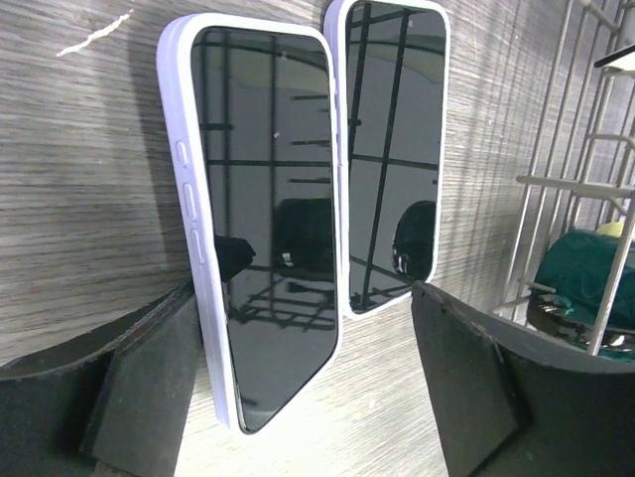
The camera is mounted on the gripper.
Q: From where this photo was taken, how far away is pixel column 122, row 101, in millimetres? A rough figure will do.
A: 119 mm
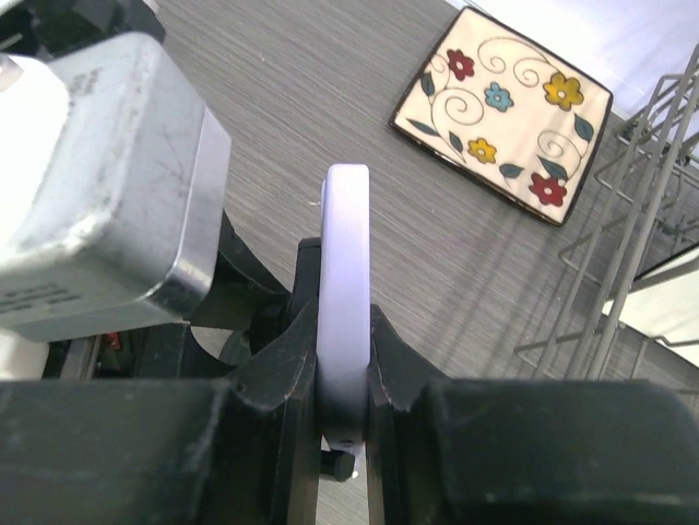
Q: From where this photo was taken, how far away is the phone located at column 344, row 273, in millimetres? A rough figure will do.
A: 105 mm
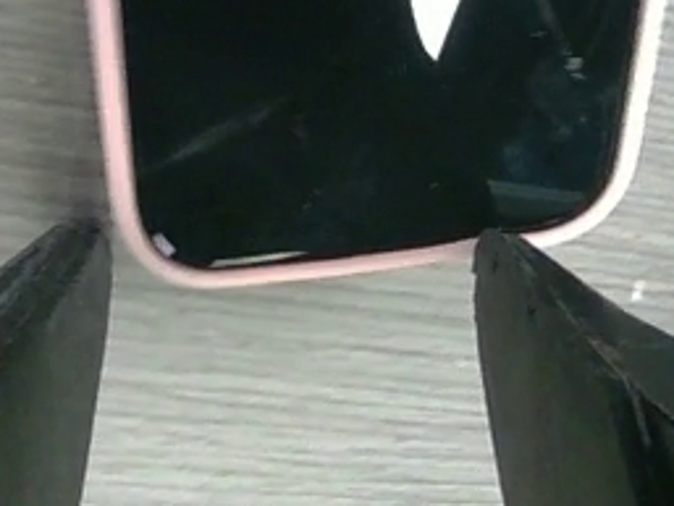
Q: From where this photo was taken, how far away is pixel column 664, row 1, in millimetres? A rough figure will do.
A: 141 mm
